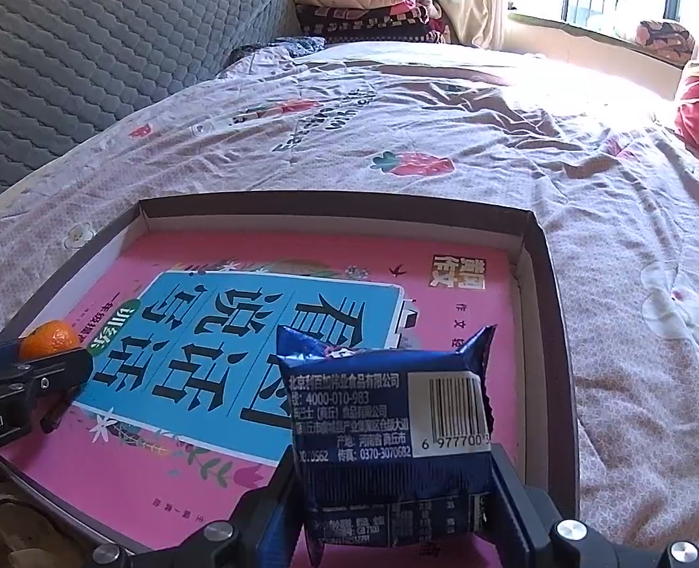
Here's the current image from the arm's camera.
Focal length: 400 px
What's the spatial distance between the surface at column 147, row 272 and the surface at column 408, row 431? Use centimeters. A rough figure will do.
Roughly 24 cm.
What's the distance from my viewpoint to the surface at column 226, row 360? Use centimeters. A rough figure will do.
Roughly 18 cm.
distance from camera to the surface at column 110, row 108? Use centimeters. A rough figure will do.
Roughly 76 cm.
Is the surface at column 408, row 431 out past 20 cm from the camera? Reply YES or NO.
NO.
